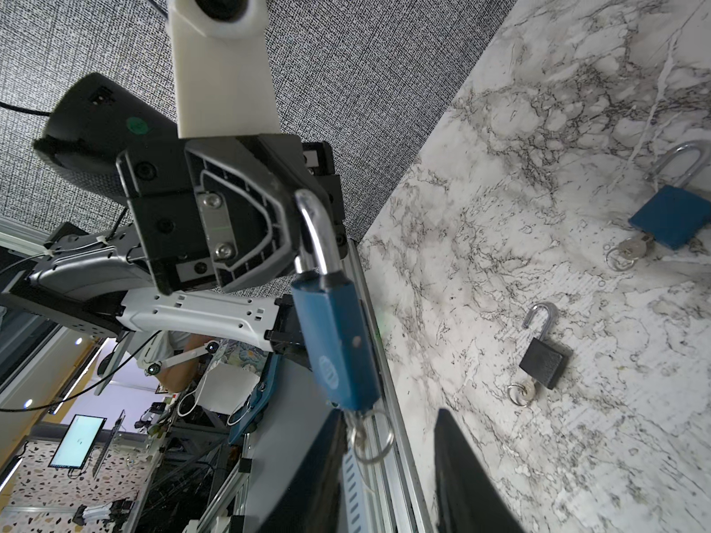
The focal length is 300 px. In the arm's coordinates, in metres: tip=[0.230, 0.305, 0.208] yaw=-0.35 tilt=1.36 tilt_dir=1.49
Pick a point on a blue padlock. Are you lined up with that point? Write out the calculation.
Blue padlock: at (337, 339)
Where the gripper would land if it went straight down: (634, 489)
Offset right in the image: about 0.012 m, after correcting for the viewing angle (in raw pixels, the point is left of the landing spot)
Offset up in the image: about 0.014 m
Image right, in the arm's axes = (cos(yaw), sin(yaw)) = (cos(-0.35), sin(-0.35)) = (0.939, -0.343)
Image up, in the arm's axes = (-sin(yaw), cos(yaw)) = (0.343, 0.939)
Move = offset right * image right + offset up * image up = 0.012 * (0.939, -0.343) + 0.014 * (0.343, 0.939) = (0.016, 0.009) m
Target = tip + move = (0.230, 0.305) + (0.016, 0.009) = (0.246, 0.314) m
Length of the move = sqrt(0.016^2 + 0.009^2) = 0.018 m
Lined up (within 0.02 m)? 0.018 < 0.02, so yes
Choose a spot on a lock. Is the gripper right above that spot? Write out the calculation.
Lock: at (672, 217)
Where the gripper would land if it went straight down: (634, 489)
Offset right in the image: about 0.103 m
Offset up in the image: about 0.135 m
Image right, in the arm's axes = (cos(yaw), sin(yaw)) = (cos(-0.35), sin(-0.35)) = (0.939, -0.343)
Image up, in the arm's axes = (-sin(yaw), cos(yaw)) = (0.343, 0.939)
Move = offset right * image right + offset up * image up = 0.103 * (0.939, -0.343) + 0.135 * (0.343, 0.939) = (0.143, 0.091) m
Target = tip + move = (0.230, 0.305) + (0.143, 0.091) = (0.373, 0.396) m
Length of the move = sqrt(0.143^2 + 0.091^2) = 0.169 m
Lined up (within 0.02 m)? 0.169 >= 0.02, so no
